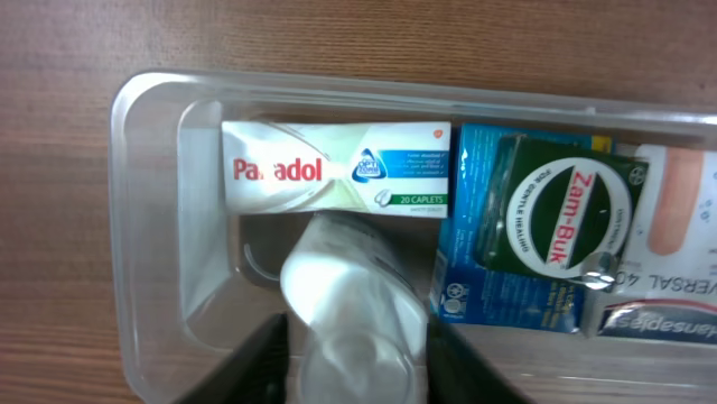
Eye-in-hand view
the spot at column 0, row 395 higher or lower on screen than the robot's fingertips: lower
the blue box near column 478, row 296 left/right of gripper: right
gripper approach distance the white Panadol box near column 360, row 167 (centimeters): 11
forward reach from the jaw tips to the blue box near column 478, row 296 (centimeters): 9
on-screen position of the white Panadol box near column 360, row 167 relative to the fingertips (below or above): above
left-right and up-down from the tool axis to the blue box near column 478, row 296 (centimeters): right 7, down 6
